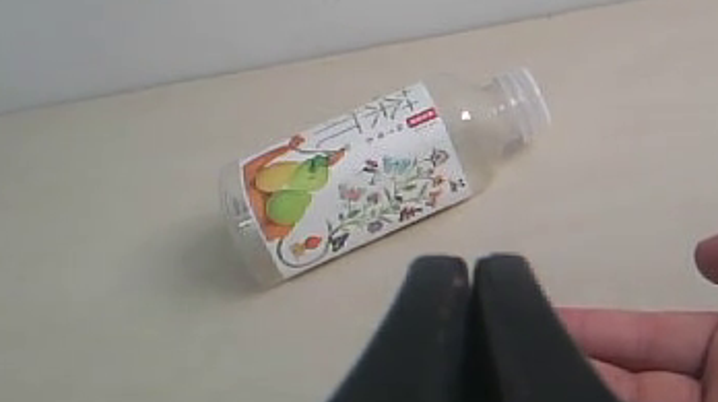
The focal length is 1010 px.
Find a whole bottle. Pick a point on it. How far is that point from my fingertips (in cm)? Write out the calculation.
Where the fingertips would meet: pixel (461, 320), depth: about 12.0 cm
Whole bottle: pixel (364, 178), depth: about 47.8 cm
Ahead = object depth - fingertip depth = 47.8 - 12.0 = 35.8 cm
Right of the fingertips: about -4.7 cm
Down from the fingertips: about 2.8 cm
Straight-line distance = sqrt(ahead^2 + right^2 + down^2) = sqrt(35.8^2 + (-4.7)^2 + 2.8^2) = 36.2 cm
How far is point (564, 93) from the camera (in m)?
0.55
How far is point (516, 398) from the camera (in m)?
0.09
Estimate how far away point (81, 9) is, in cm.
68.7
